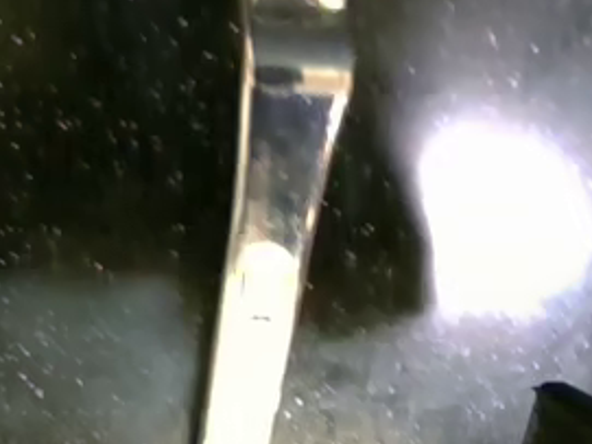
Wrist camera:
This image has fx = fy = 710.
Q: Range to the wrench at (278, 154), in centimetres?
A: 9.8 centimetres.
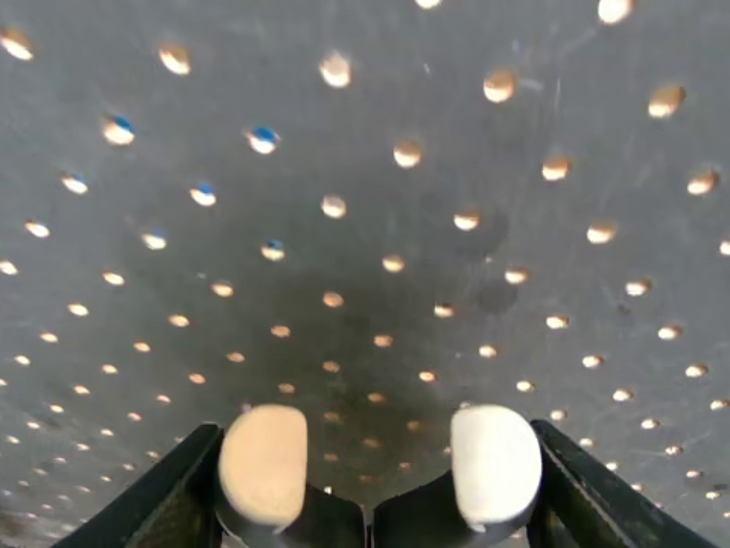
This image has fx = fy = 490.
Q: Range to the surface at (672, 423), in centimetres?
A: 13.7 centimetres.
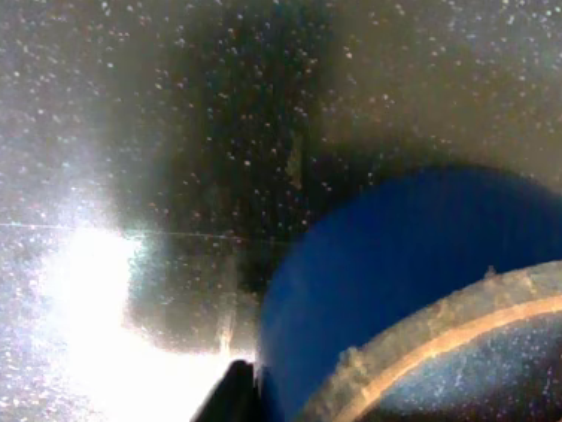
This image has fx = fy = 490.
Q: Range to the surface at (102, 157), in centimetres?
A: 10.4 centimetres.
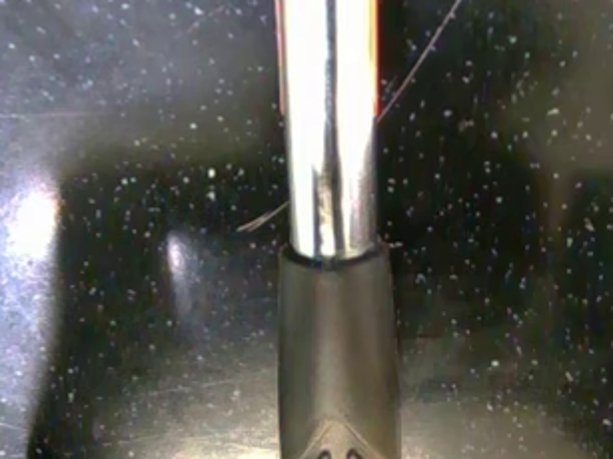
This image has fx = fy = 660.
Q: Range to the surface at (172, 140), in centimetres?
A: 8.2 centimetres.
